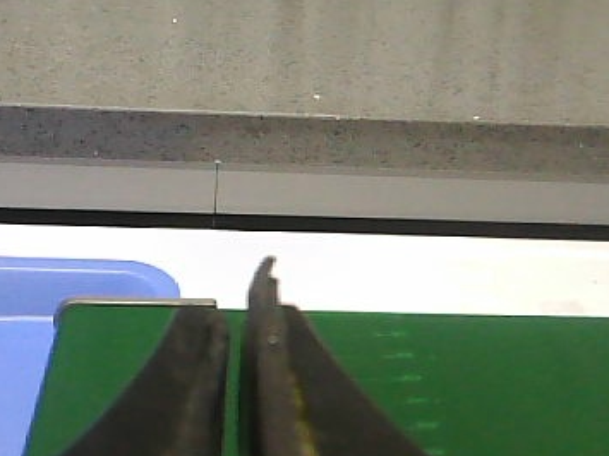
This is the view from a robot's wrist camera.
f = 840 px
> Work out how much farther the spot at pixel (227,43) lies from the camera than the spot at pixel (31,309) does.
The distance from the camera to the spot at pixel (227,43) minus the distance to the spot at pixel (31,309) comes out to 0.178 metres.
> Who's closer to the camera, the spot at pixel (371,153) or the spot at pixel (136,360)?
Between the spot at pixel (371,153) and the spot at pixel (136,360), the lens is nearest to the spot at pixel (136,360).
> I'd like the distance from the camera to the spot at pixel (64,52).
The z-distance from the camera to the spot at pixel (64,52) is 0.643 metres.
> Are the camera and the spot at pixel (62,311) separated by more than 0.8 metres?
no
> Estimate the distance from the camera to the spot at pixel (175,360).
Relative to the camera, the spot at pixel (175,360) sits at a depth of 0.094 metres.
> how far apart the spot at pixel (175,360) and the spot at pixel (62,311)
The segment joining the spot at pixel (175,360) and the spot at pixel (62,311) has a length of 0.339 metres.
